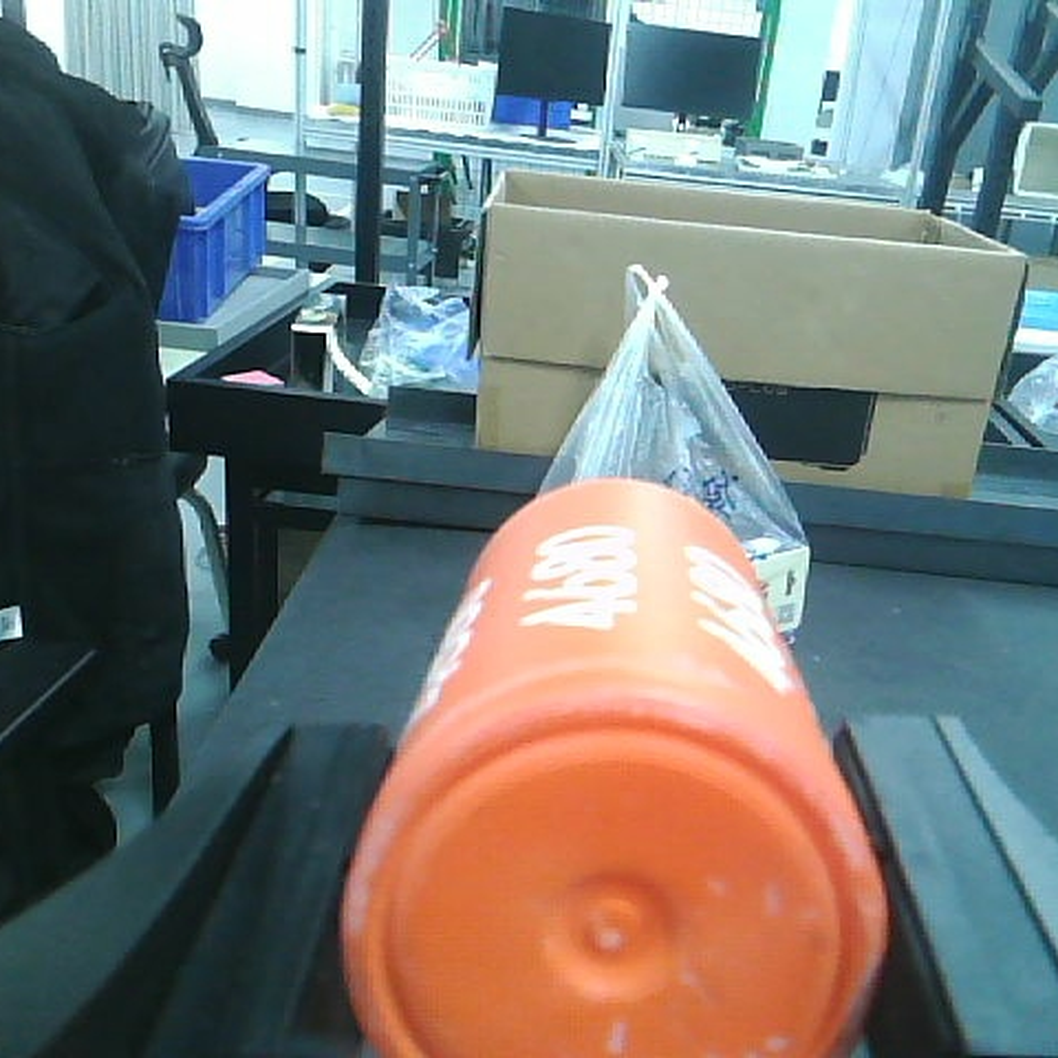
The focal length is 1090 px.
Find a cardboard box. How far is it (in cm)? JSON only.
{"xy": [856, 320], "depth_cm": 91.6}
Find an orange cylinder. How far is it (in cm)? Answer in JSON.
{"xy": [616, 860], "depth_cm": 8.2}
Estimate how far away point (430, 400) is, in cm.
106.9
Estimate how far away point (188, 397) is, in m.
1.219
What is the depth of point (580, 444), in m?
0.739
